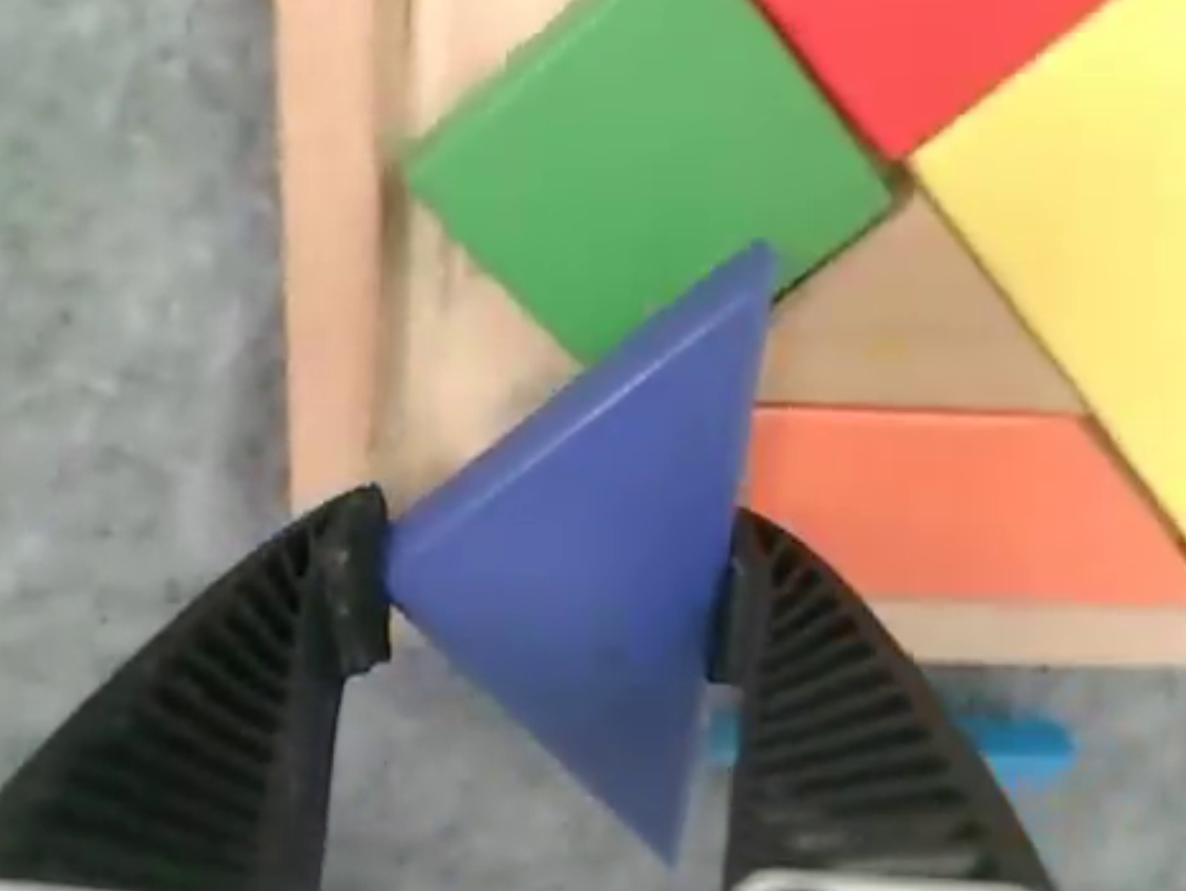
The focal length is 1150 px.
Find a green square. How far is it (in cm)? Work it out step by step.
Position in the image: (645, 146)
Endpoints: (503, 286), (789, 57)
Apparent size = √((789 - 503)² + (286 - 57)²) = 366 px
Physical size ≈ 3.7 cm
Depth = focal length · physical size / apparent size = 1150 · 3.7 / 366 = 11.6 cm
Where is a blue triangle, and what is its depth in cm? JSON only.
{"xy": [599, 535], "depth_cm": 11.5}
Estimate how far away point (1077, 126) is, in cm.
11.8
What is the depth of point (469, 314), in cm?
13.3
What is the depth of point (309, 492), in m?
0.136
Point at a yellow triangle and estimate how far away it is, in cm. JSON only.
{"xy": [1159, 232], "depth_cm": 12.4}
